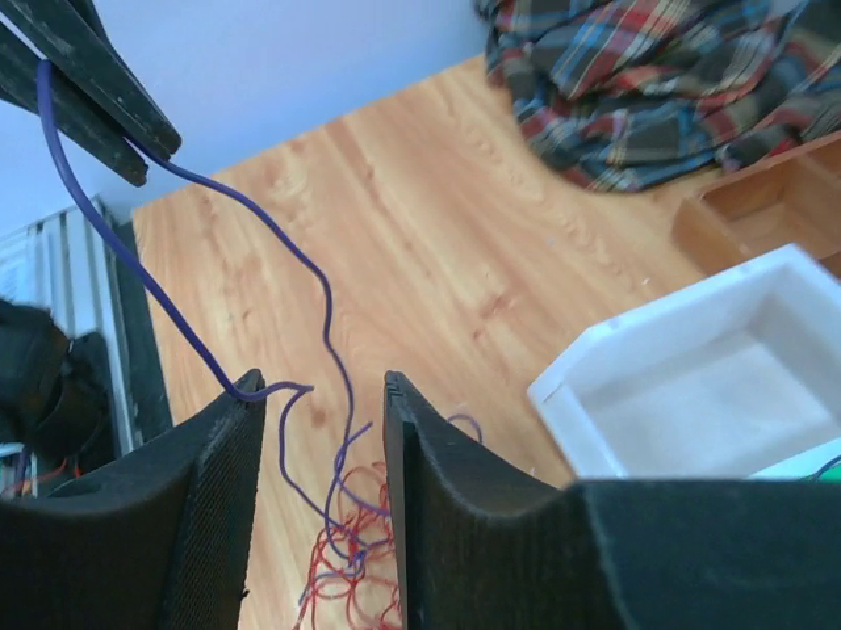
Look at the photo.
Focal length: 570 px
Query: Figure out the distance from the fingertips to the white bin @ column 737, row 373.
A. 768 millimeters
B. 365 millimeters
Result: B
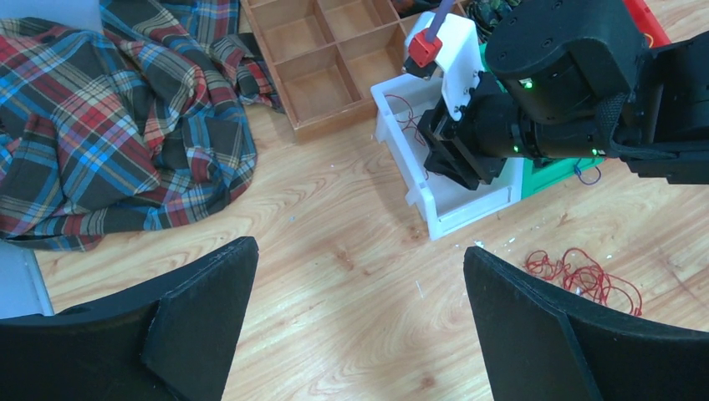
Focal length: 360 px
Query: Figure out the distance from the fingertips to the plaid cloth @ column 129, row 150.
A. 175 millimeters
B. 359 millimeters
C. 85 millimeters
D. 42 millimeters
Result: B
